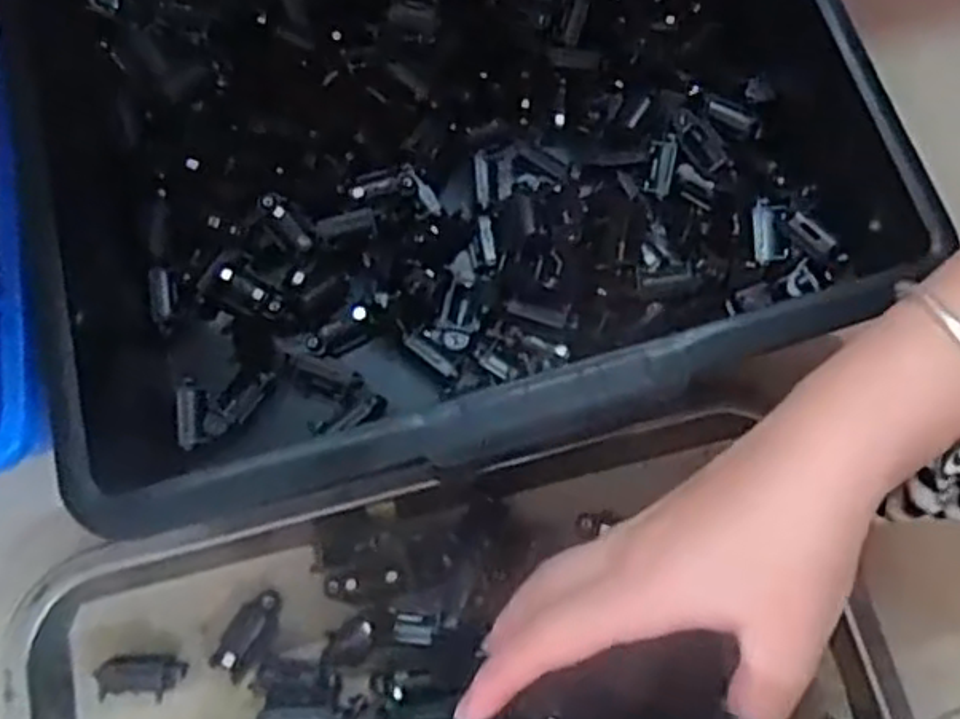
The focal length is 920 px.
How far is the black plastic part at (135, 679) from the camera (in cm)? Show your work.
Opposite edges: (93, 676), (186, 676)
Physical size: about 3.9 cm
Size in the image = 186 - 93 = 93 px
Distance from the camera = focal length * physical size / size in the image = 920 * 3.9 / 93 = 38.6 cm
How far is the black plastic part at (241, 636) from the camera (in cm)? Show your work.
Opposite edges: (279, 592), (223, 671)
Physical size: about 4.0 cm
Size in the image = sqrt((279 - 223)^2 + (671 - 592)^2) = 97 px
Distance from the camera = focal length * physical size / size in the image = 920 * 4.0 / 97 = 37.9 cm
